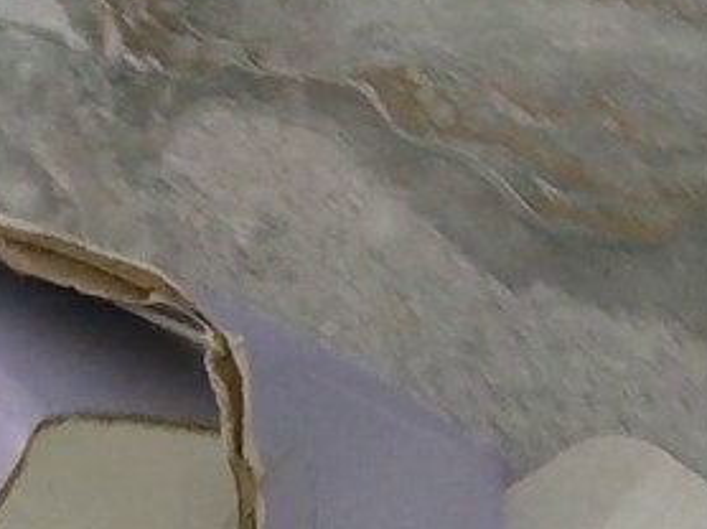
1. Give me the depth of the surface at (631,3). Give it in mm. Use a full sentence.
The distance between the lens and the surface at (631,3) is 225 mm.
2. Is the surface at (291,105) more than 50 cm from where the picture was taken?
no
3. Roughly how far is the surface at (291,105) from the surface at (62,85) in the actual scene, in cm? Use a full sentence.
Between the surface at (291,105) and the surface at (62,85), the distance is 7.3 cm.
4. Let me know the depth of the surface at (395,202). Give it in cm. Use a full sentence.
From where the picture was taken, the surface at (395,202) is about 23.0 cm away.
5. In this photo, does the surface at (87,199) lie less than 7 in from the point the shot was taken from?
no
